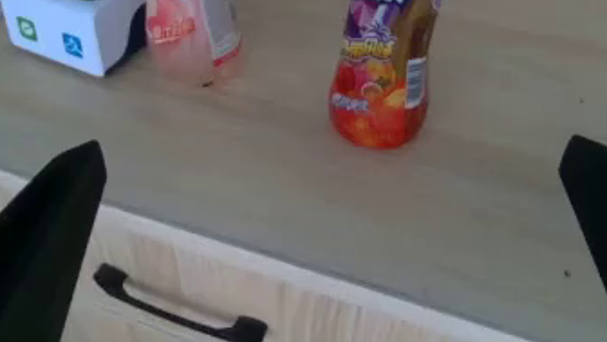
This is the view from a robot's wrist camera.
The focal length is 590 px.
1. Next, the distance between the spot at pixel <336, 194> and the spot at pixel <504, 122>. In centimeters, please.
13.7cm.
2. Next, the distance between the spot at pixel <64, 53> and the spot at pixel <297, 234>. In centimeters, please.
22.4cm.
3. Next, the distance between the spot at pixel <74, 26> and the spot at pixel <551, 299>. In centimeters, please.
34.9cm.
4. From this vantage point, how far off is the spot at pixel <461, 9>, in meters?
0.501m.
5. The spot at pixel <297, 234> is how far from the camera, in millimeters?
345mm.
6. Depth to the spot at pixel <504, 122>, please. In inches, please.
16.3in.
